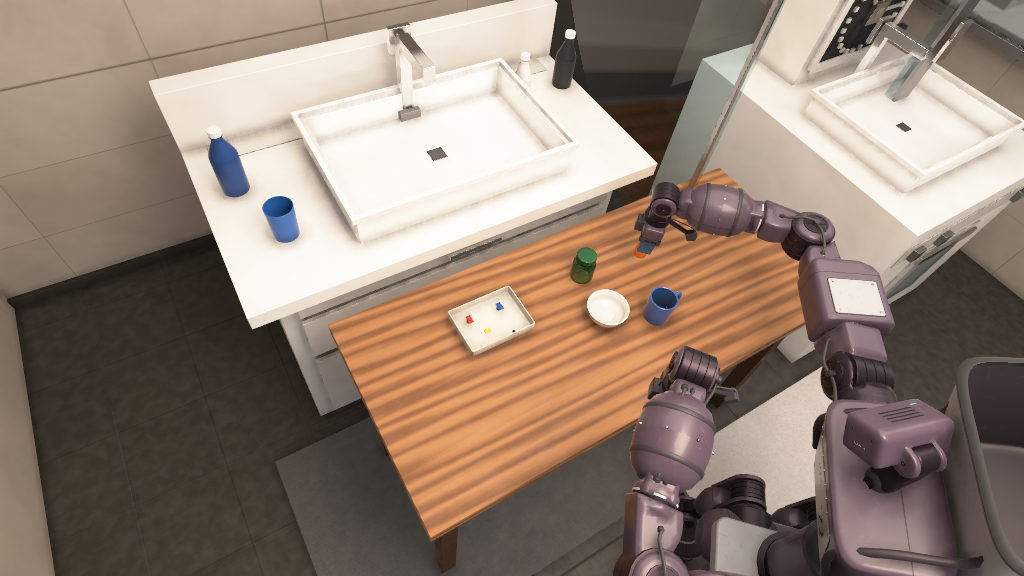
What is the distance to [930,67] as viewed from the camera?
2316 millimetres

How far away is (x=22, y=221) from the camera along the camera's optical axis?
214.1cm

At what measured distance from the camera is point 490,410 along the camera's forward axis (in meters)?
1.424

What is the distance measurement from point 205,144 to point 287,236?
47.5 cm

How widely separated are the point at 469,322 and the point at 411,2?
4.778 feet

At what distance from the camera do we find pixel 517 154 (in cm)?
183.6

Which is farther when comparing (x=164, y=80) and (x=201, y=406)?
(x=201, y=406)

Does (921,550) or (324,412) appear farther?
(324,412)

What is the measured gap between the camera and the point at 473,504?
129.0 centimetres

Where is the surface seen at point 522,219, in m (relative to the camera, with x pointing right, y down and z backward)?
(0.031, -0.202, -1.723)

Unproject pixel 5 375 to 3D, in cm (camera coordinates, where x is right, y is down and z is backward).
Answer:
(-178.7, 30.9, -206.7)

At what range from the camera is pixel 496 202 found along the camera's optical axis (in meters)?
1.723

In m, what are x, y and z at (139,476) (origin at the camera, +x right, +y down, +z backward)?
(-1.296, 0.656, -2.038)

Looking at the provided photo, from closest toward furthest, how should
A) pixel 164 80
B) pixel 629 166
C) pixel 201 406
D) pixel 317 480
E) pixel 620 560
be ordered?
pixel 620 560 → pixel 164 80 → pixel 629 166 → pixel 317 480 → pixel 201 406

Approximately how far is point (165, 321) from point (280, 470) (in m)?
0.853

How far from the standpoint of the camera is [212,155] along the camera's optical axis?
5.009 ft

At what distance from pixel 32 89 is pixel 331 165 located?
1020mm

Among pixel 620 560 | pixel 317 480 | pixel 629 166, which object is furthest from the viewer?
pixel 317 480

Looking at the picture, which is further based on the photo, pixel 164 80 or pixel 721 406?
pixel 721 406

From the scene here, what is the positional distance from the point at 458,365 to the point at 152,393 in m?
1.440

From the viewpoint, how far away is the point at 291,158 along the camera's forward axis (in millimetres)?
1751

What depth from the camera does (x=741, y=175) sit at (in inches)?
95.09

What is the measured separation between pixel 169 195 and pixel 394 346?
148.8 cm
